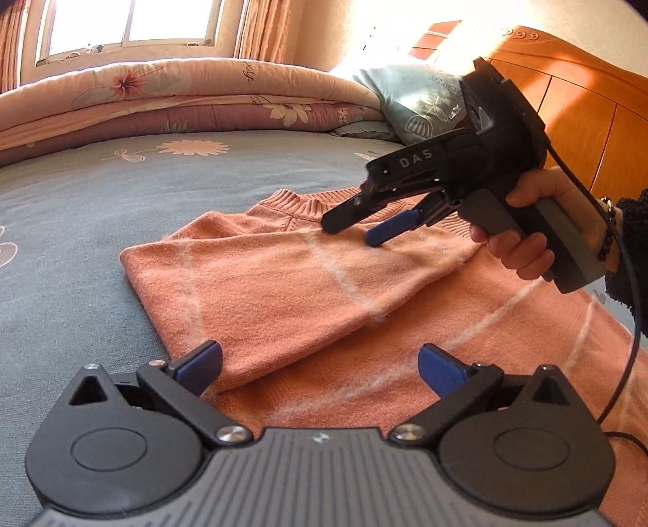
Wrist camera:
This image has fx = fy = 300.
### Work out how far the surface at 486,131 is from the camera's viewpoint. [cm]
approx. 15.8 centimetres

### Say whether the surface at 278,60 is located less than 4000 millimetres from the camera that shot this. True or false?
true

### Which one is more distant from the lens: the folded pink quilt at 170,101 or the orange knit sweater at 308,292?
the folded pink quilt

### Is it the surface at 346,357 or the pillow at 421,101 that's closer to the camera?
the surface at 346,357

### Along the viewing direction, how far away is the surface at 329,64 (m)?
approx. 1.721 metres

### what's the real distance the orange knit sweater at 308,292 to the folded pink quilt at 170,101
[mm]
approx. 681 millimetres

